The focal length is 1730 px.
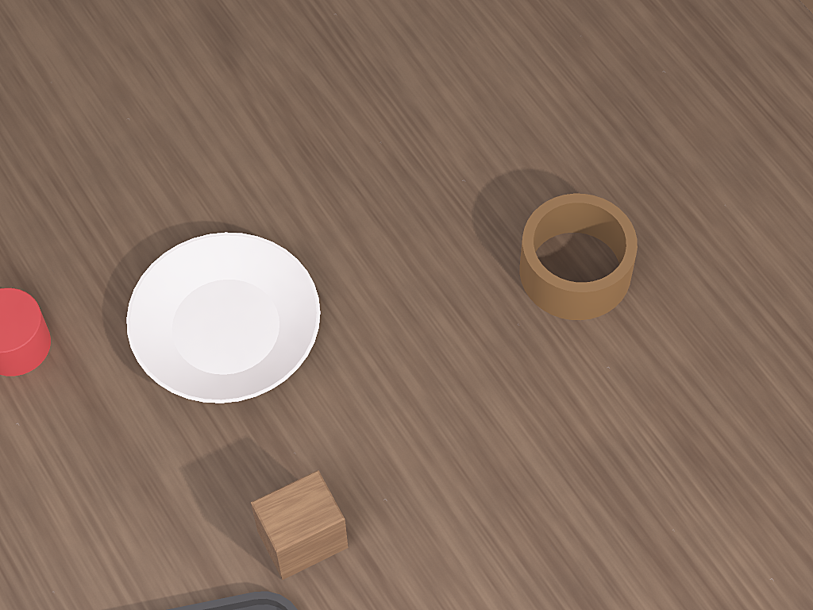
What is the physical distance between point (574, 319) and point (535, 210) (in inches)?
3.78

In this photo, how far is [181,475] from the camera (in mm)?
1372

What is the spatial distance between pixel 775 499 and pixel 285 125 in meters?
0.534

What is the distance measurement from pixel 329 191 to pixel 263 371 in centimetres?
18.5

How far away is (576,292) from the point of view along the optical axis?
4.574 ft

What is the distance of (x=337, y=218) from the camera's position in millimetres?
1485

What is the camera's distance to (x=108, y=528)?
135.1cm

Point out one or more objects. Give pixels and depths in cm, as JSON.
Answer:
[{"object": "plate", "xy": [223, 318], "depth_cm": 143.5}]

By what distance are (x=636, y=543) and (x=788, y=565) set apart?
0.118m

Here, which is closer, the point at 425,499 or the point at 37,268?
the point at 425,499

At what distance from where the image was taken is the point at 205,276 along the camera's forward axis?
4.759 ft

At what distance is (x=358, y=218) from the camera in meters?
1.484

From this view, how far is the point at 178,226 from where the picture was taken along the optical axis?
1.482 meters

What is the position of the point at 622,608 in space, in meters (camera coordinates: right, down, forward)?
(0.164, 0.231, 1.316)

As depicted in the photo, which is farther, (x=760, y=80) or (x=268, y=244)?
(x=760, y=80)

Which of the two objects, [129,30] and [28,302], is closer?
[28,302]

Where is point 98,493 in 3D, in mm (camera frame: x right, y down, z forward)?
(-244, 149, 1365)

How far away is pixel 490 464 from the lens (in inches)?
54.09
